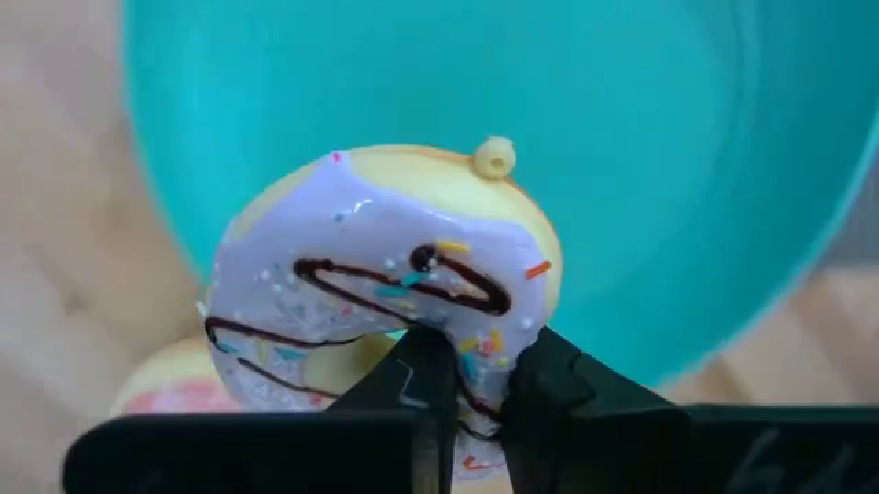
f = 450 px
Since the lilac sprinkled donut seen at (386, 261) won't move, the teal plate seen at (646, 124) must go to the left in the image to meet it.
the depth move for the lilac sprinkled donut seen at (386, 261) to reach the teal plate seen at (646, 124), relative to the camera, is farther
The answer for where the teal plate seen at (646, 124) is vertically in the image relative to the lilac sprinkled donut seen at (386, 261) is up.
